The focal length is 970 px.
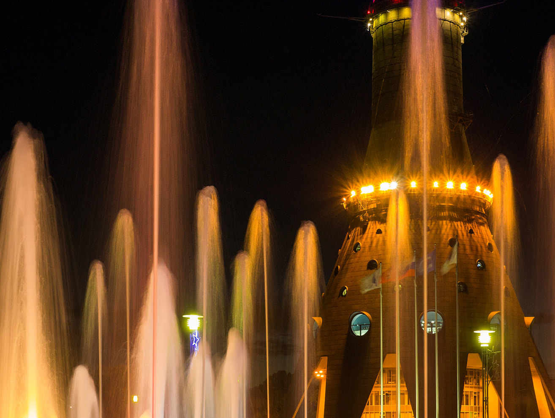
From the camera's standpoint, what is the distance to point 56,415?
70.9 ft

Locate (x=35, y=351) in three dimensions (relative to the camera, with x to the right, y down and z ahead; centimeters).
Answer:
(-529, 312, 2087)

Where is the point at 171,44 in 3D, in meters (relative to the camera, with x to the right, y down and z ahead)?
(-2.07, -3.22, 18.92)

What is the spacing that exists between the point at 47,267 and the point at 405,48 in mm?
43721

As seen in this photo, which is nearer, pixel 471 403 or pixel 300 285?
pixel 300 285

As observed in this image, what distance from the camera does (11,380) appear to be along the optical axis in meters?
20.9

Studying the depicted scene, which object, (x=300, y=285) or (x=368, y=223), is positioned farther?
(x=368, y=223)

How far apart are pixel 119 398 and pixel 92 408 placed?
2020cm

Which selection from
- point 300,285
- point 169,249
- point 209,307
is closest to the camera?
point 169,249

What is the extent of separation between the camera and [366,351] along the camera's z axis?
59197 millimetres

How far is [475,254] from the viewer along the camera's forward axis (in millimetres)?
60664

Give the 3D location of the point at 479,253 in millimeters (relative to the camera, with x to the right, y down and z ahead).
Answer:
(12573, 2799, 60836)

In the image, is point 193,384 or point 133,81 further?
point 193,384

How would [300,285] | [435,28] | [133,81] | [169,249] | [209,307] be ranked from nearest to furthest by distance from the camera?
1. [133,81]
2. [435,28]
3. [169,249]
4. [209,307]
5. [300,285]

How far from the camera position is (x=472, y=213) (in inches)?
2423

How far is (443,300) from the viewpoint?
192 ft

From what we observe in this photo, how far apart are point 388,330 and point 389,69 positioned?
55.9ft

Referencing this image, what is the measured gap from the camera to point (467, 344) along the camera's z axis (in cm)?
5875

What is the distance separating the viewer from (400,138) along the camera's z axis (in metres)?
61.9

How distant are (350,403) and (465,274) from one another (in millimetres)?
10641

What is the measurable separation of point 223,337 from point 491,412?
2536 cm

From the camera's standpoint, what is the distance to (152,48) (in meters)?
18.1

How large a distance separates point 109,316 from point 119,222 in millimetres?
4459
